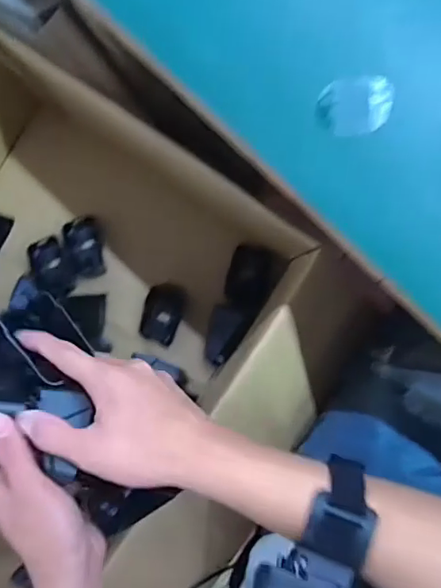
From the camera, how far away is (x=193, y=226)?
64.4 cm

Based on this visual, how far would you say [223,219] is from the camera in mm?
638

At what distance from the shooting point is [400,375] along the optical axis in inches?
18.19

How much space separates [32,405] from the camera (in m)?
0.356

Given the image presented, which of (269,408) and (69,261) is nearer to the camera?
(269,408)

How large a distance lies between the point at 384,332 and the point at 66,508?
0.987 feet

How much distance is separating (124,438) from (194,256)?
1.144 feet

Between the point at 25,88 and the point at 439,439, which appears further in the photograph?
the point at 25,88

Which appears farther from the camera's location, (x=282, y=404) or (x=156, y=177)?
(x=156, y=177)

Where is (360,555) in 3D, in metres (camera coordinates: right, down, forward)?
(0.076, 0.143, 0.297)

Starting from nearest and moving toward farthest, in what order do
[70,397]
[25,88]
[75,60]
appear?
[70,397] → [25,88] → [75,60]

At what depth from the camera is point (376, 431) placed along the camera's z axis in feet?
1.482

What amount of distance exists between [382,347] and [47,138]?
0.429 metres

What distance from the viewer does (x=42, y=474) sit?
33.5 centimetres

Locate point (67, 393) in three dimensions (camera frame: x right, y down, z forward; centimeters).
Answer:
(-10.4, 6.8, 35.7)

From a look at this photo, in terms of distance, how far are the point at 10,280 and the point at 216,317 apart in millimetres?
257

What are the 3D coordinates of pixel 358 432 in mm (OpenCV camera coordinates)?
(116, 118, 468)

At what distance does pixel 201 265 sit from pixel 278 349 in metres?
0.235

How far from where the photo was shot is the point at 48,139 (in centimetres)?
62.0

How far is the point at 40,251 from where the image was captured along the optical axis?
625 millimetres

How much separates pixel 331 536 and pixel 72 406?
179 mm

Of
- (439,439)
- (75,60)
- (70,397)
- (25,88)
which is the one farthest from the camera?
(75,60)

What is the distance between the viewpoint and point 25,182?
2.068ft
